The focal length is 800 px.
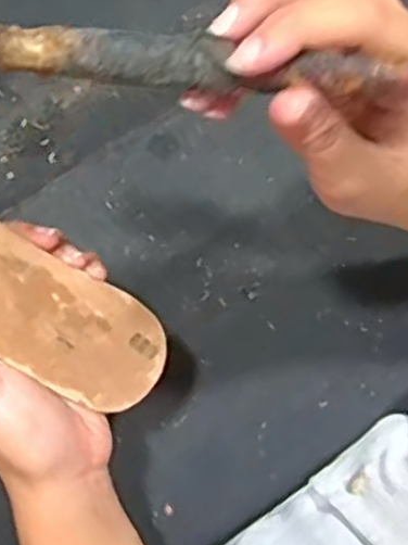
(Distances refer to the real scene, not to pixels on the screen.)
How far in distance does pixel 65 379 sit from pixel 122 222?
0.509 feet

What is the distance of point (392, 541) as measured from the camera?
294mm

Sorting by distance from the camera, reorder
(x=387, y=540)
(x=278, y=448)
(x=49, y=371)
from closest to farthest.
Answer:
(x=387, y=540), (x=49, y=371), (x=278, y=448)

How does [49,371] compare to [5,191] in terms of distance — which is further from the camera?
[5,191]

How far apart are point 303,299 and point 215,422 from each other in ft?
0.291

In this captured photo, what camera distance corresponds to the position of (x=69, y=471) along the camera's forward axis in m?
0.339

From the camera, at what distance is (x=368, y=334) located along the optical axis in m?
0.476

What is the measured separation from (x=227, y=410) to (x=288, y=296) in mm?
75

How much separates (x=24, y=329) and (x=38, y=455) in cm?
5.1

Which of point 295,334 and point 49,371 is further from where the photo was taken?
point 295,334

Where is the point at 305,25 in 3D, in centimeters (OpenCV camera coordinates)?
(2.9, -7.0, 22.2)

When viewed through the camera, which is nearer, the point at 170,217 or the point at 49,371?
the point at 49,371

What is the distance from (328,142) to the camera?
249mm

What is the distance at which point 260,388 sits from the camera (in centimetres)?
46.9

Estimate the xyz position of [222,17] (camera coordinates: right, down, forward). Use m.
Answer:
(0.006, -0.077, 0.236)

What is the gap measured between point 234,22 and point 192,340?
0.264m

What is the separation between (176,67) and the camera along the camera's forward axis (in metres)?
0.238

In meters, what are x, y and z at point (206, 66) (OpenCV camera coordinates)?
(0.001, -0.062, 0.236)

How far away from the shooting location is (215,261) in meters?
0.483

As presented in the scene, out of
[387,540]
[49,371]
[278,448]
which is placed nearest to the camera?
[387,540]

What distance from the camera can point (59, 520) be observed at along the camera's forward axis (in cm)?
34.1

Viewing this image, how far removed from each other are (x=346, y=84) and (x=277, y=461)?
0.280 metres

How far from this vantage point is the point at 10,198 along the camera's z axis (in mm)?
496
